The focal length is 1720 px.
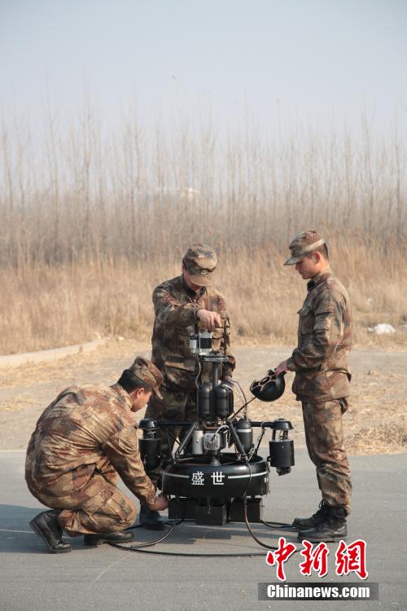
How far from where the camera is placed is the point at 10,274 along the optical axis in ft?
148

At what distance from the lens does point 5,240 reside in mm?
51937

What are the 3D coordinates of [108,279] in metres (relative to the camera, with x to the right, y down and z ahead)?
(-2.41, -0.67, 43.87)

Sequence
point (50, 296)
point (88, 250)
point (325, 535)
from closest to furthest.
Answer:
point (325, 535) < point (50, 296) < point (88, 250)

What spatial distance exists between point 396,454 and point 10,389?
10734mm

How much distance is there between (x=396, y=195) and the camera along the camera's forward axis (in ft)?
174

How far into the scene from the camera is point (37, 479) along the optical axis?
38.3ft

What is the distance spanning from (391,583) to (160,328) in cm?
371

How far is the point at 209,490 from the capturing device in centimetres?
1150

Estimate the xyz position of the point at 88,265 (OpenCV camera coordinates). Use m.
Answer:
(-3.19, -1.11, 47.69)

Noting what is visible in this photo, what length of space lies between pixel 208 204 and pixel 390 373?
85.8ft

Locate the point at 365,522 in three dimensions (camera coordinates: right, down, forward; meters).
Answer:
(1.23, 1.65, 13.15)

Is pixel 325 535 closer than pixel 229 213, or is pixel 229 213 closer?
pixel 325 535

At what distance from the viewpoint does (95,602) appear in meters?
9.76

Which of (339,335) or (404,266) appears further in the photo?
(404,266)

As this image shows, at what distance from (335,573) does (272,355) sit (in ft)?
70.6

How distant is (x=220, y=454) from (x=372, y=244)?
35499 mm

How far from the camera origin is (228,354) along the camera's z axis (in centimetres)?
1346

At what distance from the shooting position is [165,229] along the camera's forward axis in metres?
52.9

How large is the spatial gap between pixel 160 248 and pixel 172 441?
38.9 metres

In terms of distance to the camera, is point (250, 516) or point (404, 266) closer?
point (250, 516)

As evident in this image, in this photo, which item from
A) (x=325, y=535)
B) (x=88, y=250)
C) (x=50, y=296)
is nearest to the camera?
(x=325, y=535)

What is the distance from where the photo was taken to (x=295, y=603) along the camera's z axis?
9.82 m
